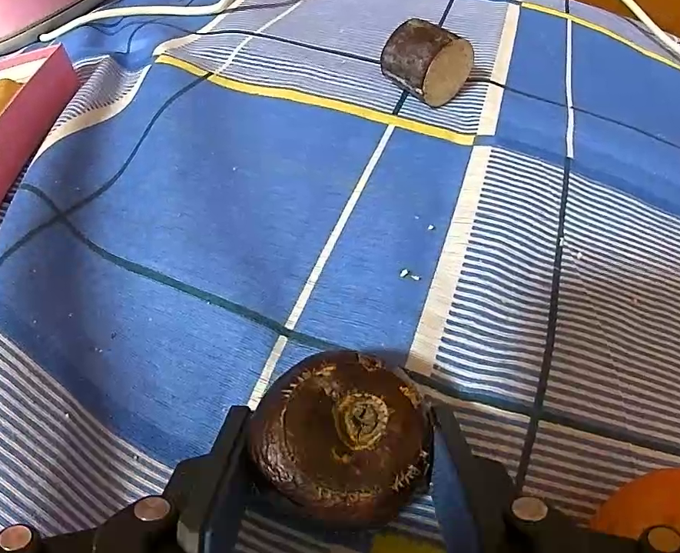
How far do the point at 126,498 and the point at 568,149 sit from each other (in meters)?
0.21

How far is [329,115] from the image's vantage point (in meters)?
0.20

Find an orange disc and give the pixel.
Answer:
[668,514]

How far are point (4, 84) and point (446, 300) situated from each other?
10.17 inches

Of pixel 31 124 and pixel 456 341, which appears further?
pixel 31 124

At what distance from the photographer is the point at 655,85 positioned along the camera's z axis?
8.71 inches

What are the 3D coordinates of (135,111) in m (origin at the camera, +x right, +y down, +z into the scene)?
(-0.097, -0.079, 0.201)

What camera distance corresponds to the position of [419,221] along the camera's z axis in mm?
163

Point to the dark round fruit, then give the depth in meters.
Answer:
(342, 438), 0.100 meters

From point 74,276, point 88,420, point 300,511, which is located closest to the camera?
point 300,511

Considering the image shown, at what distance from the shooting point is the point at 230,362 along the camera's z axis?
0.13 m

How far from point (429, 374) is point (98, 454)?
9.6 centimetres

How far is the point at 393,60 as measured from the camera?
192 millimetres

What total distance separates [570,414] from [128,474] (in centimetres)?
12.5

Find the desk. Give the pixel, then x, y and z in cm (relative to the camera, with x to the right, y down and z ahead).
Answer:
(503, 232), at (5.8, -1.6, 16.0)

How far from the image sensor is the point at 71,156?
168mm

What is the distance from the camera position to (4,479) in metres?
0.09

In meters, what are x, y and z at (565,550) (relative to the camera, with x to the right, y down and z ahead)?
(0.038, 0.045, 0.062)

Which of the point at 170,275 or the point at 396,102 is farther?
the point at 396,102

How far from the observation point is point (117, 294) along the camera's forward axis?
14.5cm
